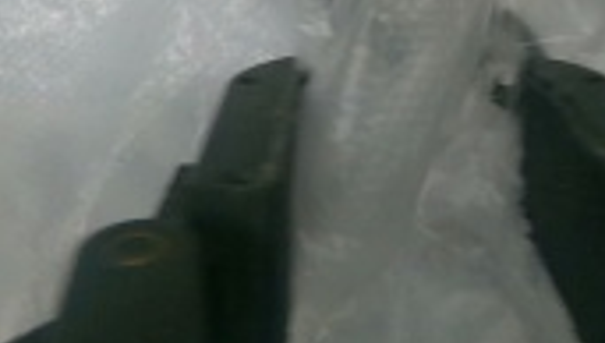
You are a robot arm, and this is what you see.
What's the camera depth reading for pixel (313, 341)?
Answer:
10.3 cm
What is the Euclidean distance between pixel (22, 33) and pixel (387, 100)?
Answer:
4.8 cm
is pixel (525, 44) closer than 20 cm to the camera
Answer:
yes
Where along the depth axis is pixel (398, 327), counting from the camera?
Answer:
10.2 cm
